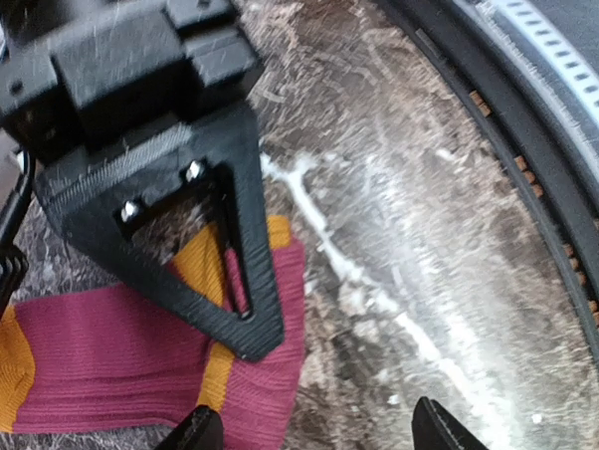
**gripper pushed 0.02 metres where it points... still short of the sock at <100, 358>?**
yes

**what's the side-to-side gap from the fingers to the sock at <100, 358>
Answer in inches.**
left: 4 inches

